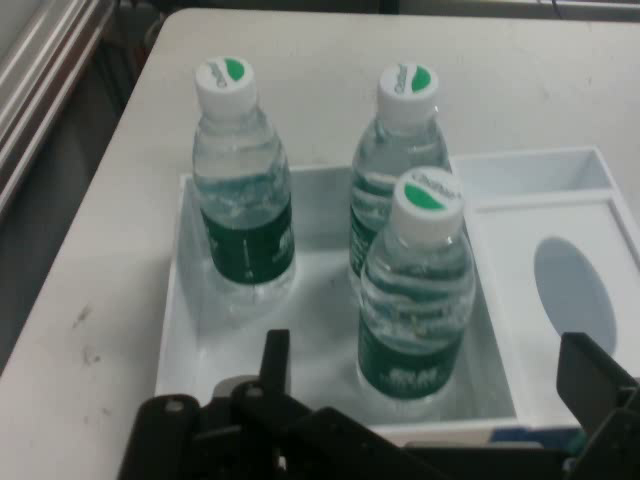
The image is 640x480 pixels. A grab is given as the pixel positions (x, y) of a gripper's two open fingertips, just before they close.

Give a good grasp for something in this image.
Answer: [[173, 142], [294, 115]]

